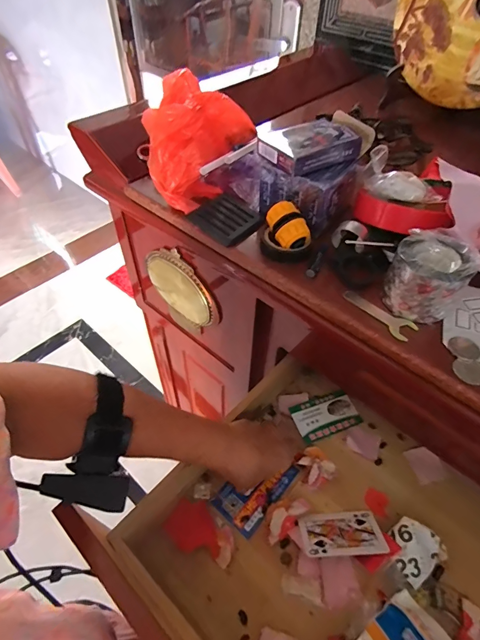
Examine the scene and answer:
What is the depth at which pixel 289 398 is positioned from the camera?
51.7 centimetres

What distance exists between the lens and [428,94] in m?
0.575

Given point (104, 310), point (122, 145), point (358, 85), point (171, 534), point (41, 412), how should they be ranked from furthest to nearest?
point (104, 310)
point (358, 85)
point (122, 145)
point (171, 534)
point (41, 412)

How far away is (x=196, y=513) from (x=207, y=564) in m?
0.051

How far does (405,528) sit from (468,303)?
9.55 inches

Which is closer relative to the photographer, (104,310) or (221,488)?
(221,488)

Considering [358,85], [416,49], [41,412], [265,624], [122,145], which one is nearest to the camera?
[41,412]

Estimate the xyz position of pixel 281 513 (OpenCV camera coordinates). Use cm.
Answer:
(4.6, 21.5, 40.7)

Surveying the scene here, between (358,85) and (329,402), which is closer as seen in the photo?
(329,402)

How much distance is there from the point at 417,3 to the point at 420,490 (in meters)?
0.680

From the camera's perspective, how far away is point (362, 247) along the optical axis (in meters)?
0.362

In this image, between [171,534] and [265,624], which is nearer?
[265,624]

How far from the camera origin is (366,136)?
0.377 meters

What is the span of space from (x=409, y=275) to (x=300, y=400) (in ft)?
0.873

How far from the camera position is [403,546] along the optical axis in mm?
376

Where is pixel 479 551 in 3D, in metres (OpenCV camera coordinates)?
(0.268, 0.260, 0.412)

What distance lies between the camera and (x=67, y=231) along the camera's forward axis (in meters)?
2.065

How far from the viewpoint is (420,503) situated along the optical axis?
1.470ft

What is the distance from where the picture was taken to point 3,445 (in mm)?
255

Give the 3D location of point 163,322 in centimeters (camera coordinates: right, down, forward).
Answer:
(-15.5, 0.5, 74.1)

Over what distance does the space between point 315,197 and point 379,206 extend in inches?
2.52

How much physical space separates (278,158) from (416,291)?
179 mm

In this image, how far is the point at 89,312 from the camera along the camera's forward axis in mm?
1719
